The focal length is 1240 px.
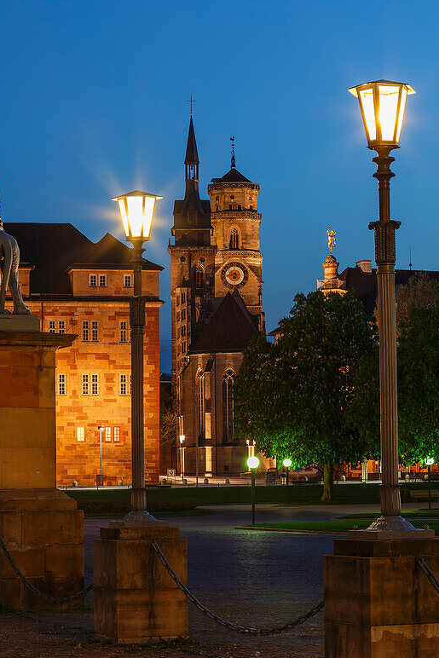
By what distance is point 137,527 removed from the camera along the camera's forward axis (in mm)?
12265

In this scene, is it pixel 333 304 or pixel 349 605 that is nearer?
pixel 349 605

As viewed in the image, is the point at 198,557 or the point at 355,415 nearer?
the point at 198,557

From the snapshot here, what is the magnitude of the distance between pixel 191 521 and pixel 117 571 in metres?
30.2

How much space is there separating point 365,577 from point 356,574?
11cm

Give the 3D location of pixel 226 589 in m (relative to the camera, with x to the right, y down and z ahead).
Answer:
(0.10, 3.78, 17.88)

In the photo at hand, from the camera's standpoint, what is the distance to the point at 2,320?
1536cm

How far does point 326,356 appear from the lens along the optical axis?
59130 mm

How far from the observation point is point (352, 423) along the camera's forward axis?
54485mm

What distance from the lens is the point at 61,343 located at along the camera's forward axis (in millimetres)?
15869

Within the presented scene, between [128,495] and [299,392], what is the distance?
9879 mm

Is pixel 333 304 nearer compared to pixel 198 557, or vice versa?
pixel 198 557

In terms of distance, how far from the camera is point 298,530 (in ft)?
113

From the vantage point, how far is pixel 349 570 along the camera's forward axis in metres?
9.03

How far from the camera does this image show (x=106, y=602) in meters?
12.1

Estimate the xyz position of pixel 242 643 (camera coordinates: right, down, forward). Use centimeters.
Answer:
(23, 314, 1227)

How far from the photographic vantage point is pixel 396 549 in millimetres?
9025

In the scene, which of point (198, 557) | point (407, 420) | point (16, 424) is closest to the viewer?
point (16, 424)

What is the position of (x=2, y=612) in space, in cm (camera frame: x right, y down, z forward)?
(-256, 334, 1445)

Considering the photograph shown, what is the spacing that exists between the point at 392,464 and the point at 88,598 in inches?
303

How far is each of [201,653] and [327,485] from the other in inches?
1826

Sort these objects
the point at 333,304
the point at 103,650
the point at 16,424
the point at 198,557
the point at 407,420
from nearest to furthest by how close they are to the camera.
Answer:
the point at 103,650
the point at 16,424
the point at 198,557
the point at 407,420
the point at 333,304

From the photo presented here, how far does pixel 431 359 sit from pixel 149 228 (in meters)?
35.4
